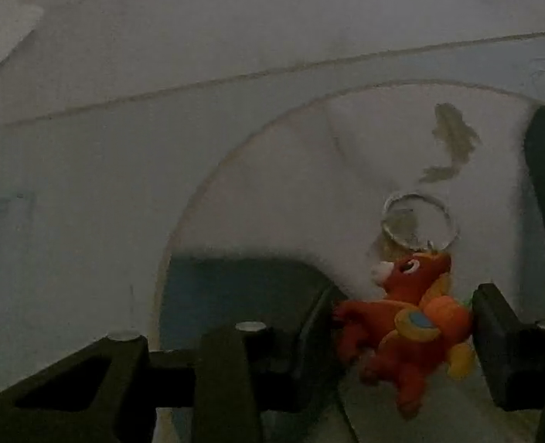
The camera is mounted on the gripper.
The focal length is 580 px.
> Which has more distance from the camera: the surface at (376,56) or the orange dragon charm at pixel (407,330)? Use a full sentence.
As for the orange dragon charm at pixel (407,330) and the surface at (376,56), the farther away is the surface at (376,56).
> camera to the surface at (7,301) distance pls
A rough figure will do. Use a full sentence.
The surface at (7,301) appears at a camera distance of 19 centimeters.
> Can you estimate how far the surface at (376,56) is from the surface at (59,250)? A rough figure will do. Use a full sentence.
As the crow flies, the surface at (59,250) to the surface at (376,56) is 18 centimeters.
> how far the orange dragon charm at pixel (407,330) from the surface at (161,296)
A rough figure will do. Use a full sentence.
The distance of the orange dragon charm at pixel (407,330) from the surface at (161,296) is about 9 centimeters.
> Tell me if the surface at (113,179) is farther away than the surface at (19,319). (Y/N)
Y.
